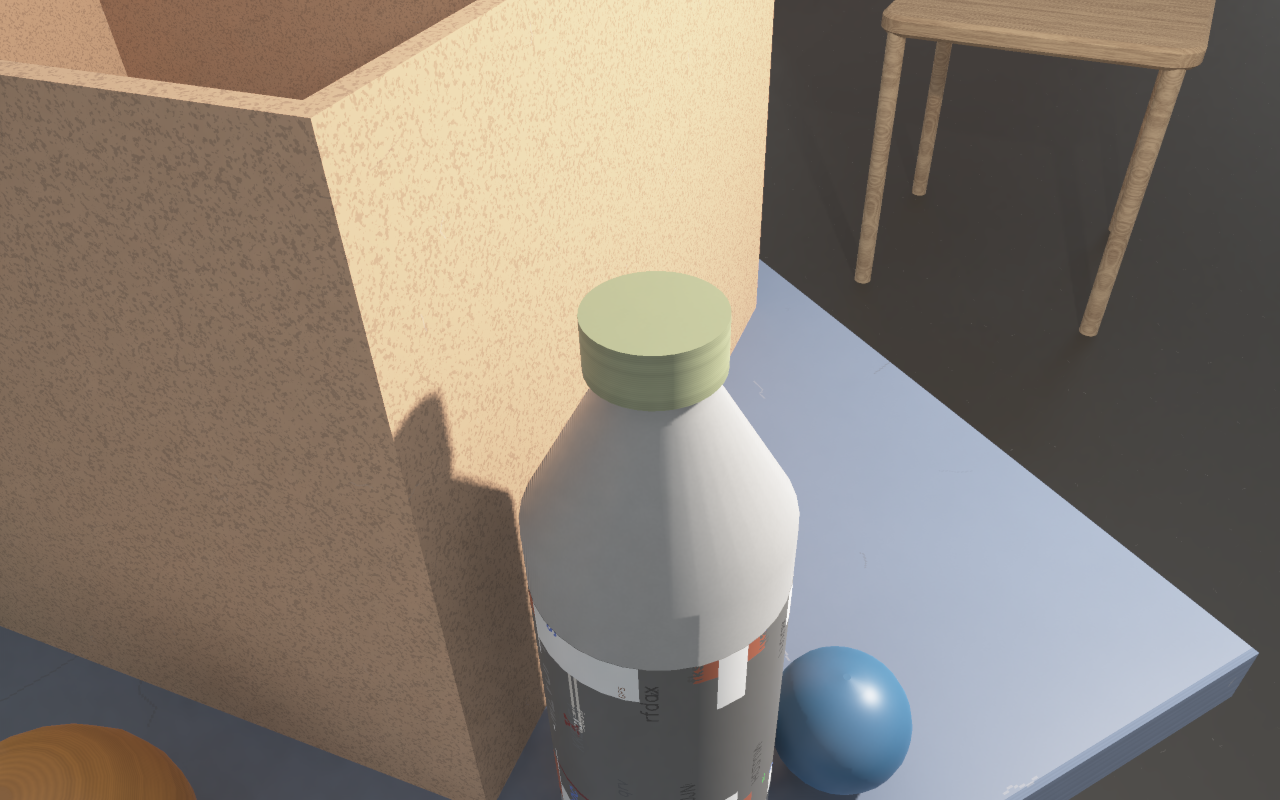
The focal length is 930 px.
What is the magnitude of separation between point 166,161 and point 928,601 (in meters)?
0.286

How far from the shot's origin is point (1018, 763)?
293 millimetres

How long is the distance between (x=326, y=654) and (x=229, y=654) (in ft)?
0.150

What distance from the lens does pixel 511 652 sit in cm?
27.5

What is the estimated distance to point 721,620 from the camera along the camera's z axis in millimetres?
194

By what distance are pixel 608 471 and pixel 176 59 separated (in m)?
0.488

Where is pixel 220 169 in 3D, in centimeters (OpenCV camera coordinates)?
(-7.3, -4.0, 16.2)

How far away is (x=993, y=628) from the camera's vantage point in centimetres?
33.4

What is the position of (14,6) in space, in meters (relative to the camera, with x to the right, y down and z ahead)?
(-0.329, -0.207, 0.490)

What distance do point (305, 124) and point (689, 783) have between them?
0.174 meters

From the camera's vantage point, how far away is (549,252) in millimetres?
242

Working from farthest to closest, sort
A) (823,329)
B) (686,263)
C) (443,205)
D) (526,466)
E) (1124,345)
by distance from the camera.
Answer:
(1124,345)
(823,329)
(686,263)
(526,466)
(443,205)

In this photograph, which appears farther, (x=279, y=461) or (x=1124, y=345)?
(x=1124, y=345)

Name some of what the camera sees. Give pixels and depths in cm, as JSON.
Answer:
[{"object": "ball", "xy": [842, 720], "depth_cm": 26.3}]

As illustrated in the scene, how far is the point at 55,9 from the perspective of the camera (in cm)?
51.1

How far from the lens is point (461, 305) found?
0.205 metres

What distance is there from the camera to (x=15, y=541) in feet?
0.964

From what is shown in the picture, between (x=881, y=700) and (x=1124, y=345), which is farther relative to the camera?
(x=1124, y=345)
